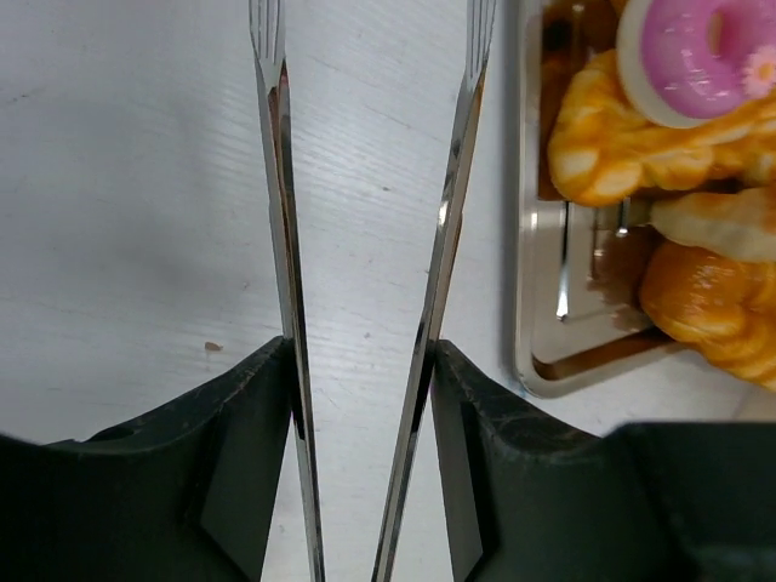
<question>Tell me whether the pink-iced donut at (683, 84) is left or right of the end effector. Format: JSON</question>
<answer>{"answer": "right"}</answer>
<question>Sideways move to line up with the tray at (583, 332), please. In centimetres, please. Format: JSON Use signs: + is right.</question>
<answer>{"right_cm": 13.3}</answer>
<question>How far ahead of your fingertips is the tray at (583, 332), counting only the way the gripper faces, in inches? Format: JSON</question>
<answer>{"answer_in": 3.5}</answer>
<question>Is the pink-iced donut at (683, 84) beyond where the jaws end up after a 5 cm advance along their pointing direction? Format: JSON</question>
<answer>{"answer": true}</answer>
